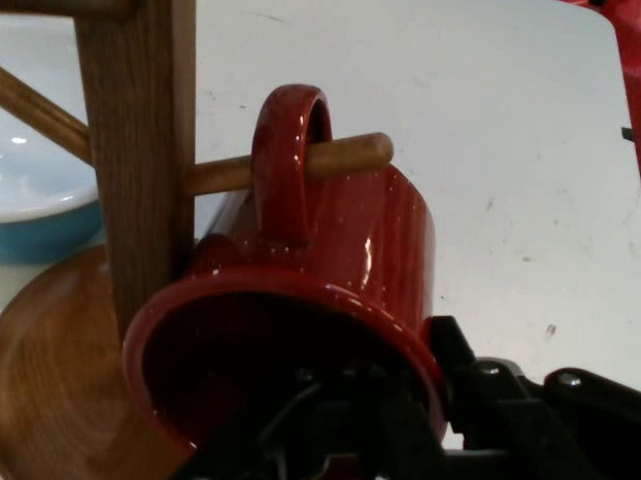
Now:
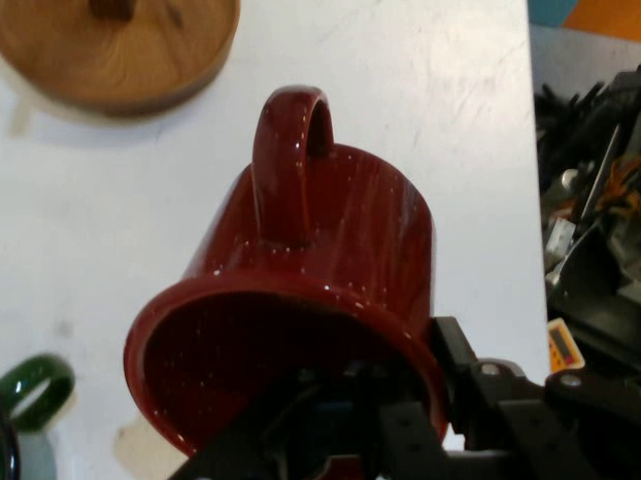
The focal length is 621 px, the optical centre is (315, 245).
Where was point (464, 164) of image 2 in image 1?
out of view
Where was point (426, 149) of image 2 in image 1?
out of view
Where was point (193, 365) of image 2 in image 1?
moved
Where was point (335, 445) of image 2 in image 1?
moved
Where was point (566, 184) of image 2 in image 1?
out of view
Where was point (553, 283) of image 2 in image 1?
out of view
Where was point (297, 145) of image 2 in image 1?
moved
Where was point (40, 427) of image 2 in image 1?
out of view
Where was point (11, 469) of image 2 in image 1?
out of view
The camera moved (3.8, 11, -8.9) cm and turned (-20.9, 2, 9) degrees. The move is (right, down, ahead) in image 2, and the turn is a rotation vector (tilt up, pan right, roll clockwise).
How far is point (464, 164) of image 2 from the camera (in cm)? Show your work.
In image 1: out of view, so can't triangulate
Estimated depth ≈ 37.7 cm
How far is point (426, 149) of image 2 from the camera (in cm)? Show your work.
In image 1: out of view, so can't triangulate
Estimated depth ≈ 37.8 cm
